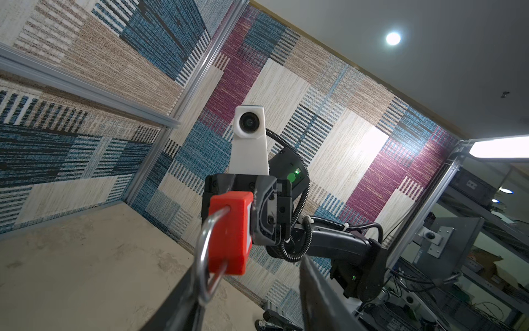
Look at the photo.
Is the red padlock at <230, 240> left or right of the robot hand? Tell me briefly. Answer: left
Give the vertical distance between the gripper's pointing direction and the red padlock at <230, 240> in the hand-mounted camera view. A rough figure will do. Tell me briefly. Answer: Go 1 centimeter up.
